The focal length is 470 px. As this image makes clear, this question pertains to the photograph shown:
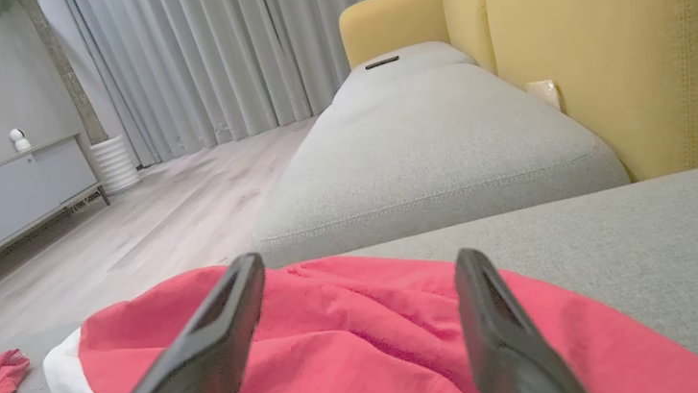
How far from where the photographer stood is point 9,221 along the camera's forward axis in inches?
91.90

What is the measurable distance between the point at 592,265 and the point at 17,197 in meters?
2.828

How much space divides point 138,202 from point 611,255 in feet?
9.861

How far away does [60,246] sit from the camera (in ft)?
8.207

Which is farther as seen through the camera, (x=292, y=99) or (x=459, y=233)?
(x=292, y=99)

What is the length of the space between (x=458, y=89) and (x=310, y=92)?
2.919 m

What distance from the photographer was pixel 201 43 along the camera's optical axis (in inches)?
150.90

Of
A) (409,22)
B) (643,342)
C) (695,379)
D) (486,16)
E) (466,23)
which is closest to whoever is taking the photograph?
(695,379)

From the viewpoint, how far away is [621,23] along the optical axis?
60.0 centimetres

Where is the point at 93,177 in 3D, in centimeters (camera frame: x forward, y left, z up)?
(304.5, 163.8, 12.1)

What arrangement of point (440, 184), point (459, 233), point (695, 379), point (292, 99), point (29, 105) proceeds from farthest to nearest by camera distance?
point (292, 99)
point (29, 105)
point (440, 184)
point (459, 233)
point (695, 379)

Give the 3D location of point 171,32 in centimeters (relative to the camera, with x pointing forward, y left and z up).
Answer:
(382.2, 140.3, 129.3)

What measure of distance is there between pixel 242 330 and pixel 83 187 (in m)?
3.276

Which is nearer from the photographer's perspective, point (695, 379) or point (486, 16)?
point (695, 379)

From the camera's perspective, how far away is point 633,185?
1.431 ft

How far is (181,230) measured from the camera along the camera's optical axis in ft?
6.797

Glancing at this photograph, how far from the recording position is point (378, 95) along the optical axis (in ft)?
4.372

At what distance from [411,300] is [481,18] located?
1.538m

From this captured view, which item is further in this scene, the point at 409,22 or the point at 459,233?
the point at 409,22

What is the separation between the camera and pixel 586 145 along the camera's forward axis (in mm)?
652

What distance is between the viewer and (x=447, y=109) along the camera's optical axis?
94.7 cm

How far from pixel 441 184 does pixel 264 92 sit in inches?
137.38

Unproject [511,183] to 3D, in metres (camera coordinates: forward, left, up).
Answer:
(0.628, -0.215, 0.017)
